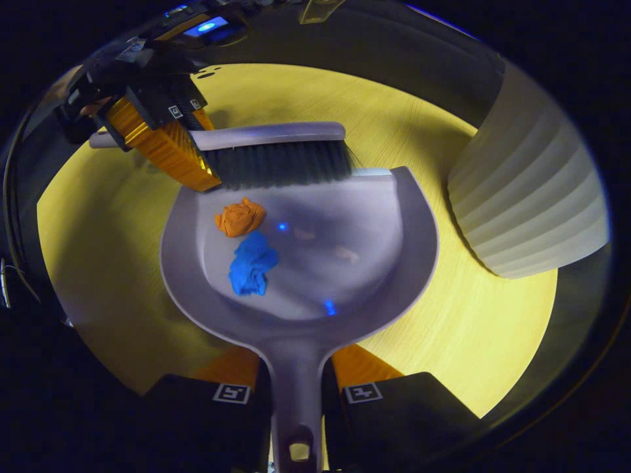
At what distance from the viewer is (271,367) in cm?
8.6

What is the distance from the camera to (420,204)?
152 mm

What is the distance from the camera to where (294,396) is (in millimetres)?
69

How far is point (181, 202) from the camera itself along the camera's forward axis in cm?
15.3

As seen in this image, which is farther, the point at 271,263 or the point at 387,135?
the point at 387,135

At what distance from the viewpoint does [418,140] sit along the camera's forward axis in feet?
0.787

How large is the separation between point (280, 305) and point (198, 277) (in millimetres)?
71

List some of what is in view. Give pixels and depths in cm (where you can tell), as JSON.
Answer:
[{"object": "crumpled orange paper ball", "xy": [239, 218], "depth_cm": 16.6}, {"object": "lilac plastic dustpan", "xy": [360, 263], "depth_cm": 16.2}, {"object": "yellow wood-grain desktop", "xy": [484, 328]}, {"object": "crumpled blue paper ball", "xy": [252, 264], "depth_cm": 15.7}, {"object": "white ribbed plastic garbage bin", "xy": [524, 190]}]

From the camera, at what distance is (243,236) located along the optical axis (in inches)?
6.57

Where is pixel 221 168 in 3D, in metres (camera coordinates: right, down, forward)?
(-0.079, -0.067, 0.158)

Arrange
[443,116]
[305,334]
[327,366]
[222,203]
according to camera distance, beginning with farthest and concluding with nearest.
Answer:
[443,116] → [222,203] → [305,334] → [327,366]

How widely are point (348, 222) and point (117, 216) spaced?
283 millimetres

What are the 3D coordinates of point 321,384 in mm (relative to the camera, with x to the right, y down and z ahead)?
(5, 80, 77)

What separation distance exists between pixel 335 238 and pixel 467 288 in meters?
0.147

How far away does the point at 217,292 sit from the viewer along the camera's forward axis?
5.92 inches

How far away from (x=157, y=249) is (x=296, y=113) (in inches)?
10.36

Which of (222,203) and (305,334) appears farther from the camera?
(222,203)

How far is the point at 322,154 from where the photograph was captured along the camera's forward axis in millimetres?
170
